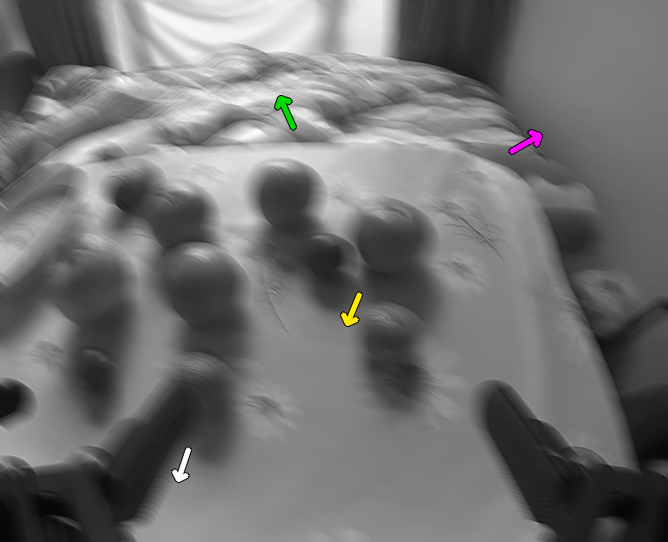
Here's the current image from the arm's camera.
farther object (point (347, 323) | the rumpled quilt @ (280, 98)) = The rumpled quilt @ (280, 98)
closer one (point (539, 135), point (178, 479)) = Point (178, 479)
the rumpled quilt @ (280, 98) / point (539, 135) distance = 797 mm
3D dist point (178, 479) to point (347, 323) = 151 mm
